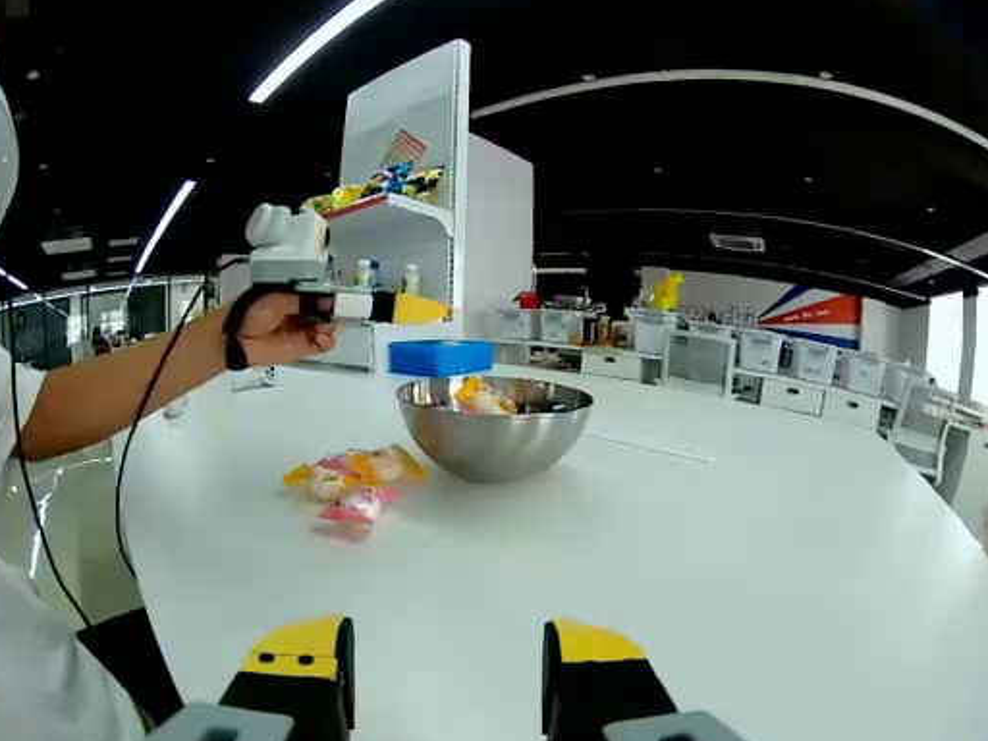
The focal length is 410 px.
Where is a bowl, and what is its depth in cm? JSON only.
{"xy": [479, 448], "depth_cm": 34.4}
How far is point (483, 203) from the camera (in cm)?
298.7
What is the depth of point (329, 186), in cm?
391.0
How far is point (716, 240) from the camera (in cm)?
470.5
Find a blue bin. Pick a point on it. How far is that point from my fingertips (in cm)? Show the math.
Where the fingertips would meet: at (490, 591), depth ≈ 12.8 cm
Blue bin: at (419, 357), depth ≈ 109.5 cm
Ahead = object depth - fingertip depth = 109.5 - 12.8 = 96.7 cm
Right of the fingertips ≈ -11.3 cm
Down from the fingertips ≈ -23.9 cm
Straight-line distance = √(ahead² + right² + down²) = √(96.7² + (-11.3)² + (-23.9)²) = 100.2 cm
